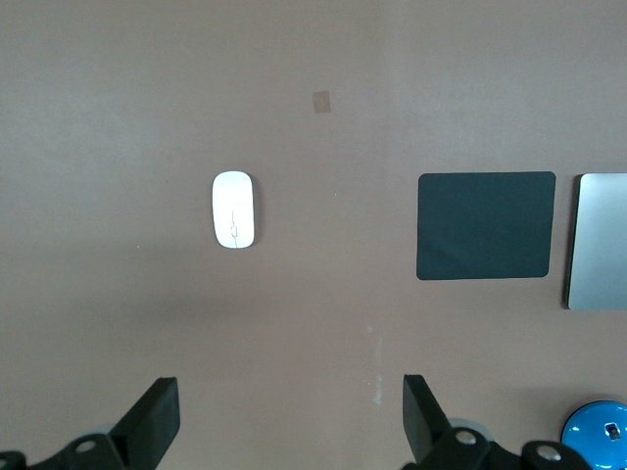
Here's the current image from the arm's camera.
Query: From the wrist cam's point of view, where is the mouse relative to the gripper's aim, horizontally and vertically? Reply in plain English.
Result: Before approaching the mouse, the arm must first move 11.3 cm to the left and 7.7 cm up.
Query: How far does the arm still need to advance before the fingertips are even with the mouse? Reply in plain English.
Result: The forward offset of the mouse from the gripper's fingertips along the gripper's pointing direction is 40.4 cm.
